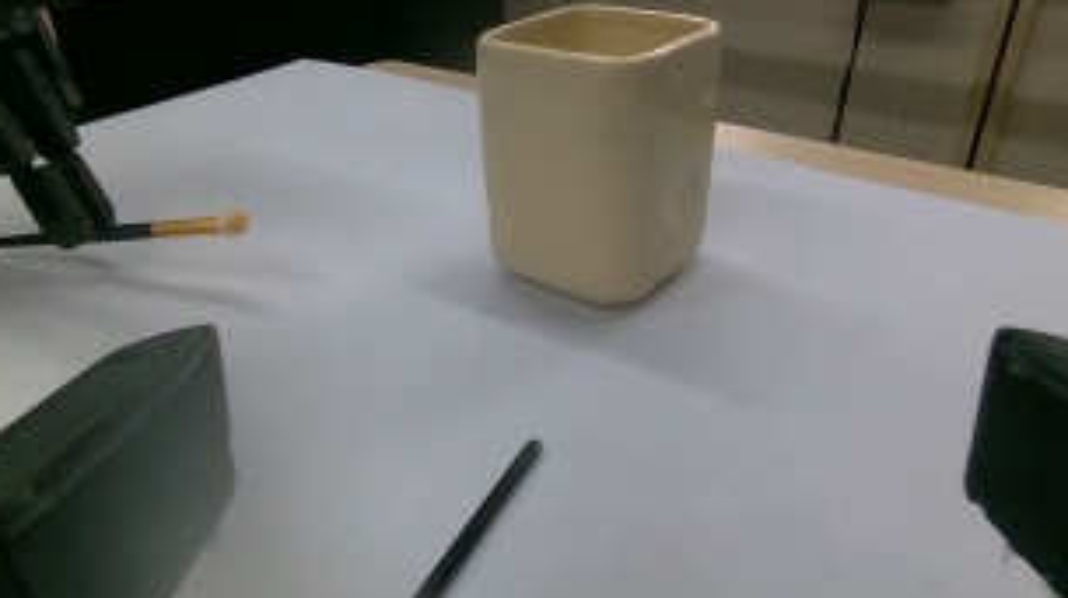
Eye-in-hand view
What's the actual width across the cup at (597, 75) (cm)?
Approximately 9.5 centimetres
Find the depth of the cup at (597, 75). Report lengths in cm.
Approximately 27.5 centimetres
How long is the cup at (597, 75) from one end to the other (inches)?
Approximately 5.4 inches
